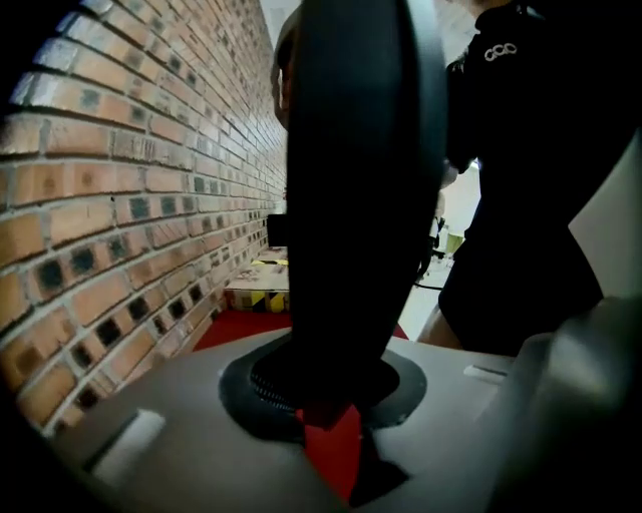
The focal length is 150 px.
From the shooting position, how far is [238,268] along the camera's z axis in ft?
2.071

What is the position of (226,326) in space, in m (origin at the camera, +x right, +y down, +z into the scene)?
(-0.311, 0.232, 0.411)

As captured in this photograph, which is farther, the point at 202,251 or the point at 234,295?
the point at 234,295

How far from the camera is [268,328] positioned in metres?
0.431

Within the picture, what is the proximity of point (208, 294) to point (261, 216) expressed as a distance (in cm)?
65.0

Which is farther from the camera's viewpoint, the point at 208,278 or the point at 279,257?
the point at 279,257

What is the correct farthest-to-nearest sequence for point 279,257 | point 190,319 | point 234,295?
point 279,257 → point 234,295 → point 190,319

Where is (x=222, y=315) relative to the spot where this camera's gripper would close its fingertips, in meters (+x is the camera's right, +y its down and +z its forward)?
(-0.364, 0.163, 0.347)

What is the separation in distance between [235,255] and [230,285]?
5.29 inches

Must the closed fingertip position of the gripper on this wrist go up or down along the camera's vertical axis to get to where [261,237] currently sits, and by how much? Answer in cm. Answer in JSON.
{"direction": "up", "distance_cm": 16.0}

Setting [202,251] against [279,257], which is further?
[279,257]

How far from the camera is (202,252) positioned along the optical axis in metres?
0.387

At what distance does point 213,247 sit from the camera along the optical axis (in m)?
0.444

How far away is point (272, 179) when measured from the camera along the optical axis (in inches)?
45.56

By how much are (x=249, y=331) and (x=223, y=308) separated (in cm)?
16.8

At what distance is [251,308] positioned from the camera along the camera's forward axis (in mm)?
517

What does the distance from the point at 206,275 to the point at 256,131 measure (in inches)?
33.07

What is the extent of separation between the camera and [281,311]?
0.525 m

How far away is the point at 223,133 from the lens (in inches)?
16.13

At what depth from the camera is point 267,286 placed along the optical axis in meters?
0.541

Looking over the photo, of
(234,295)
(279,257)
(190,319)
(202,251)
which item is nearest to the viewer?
(190,319)

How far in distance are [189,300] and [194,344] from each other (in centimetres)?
12.7

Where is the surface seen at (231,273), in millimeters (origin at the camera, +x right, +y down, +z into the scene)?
(-379, 78, 568)

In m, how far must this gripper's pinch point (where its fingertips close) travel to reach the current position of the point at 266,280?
0.539

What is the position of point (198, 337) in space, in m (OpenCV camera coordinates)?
(-0.359, 0.240, 0.330)

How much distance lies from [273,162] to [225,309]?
1.184 m
